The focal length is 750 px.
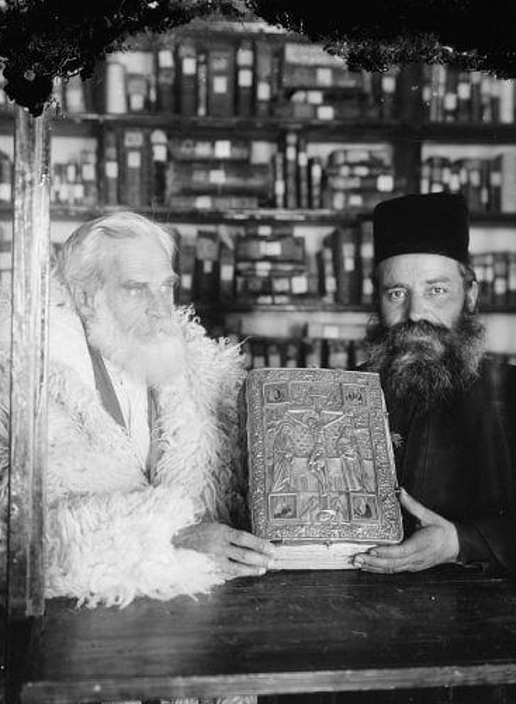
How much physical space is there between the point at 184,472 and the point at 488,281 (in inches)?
68.8

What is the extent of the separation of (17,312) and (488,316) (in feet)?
6.63

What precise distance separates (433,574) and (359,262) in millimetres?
1621

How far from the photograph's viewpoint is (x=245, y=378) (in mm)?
1529

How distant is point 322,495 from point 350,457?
0.10 m

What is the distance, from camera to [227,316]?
287cm

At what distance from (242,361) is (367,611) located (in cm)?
62

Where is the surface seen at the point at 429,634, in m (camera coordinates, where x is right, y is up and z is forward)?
(0.26, -0.43, 1.13)

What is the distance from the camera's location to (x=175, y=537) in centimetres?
132

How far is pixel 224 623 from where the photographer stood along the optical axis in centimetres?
115

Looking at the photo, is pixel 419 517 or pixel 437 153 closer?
pixel 419 517

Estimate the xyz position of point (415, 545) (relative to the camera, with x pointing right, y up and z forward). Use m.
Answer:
(0.29, -0.36, 1.37)

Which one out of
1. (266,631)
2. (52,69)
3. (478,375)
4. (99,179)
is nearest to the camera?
(266,631)

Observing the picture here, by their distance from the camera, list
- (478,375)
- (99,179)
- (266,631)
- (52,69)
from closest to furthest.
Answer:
(266,631)
(52,69)
(478,375)
(99,179)

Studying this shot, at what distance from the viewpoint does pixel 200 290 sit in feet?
8.98

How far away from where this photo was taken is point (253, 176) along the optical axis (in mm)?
2661

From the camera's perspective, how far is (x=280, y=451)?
1388 millimetres

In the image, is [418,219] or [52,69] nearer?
[52,69]

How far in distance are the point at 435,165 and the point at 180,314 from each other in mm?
1540

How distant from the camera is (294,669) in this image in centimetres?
103

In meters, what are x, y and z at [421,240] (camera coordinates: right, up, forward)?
(0.40, 0.27, 1.83)

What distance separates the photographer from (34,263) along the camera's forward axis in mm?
1191

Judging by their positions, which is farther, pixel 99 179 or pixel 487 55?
pixel 99 179
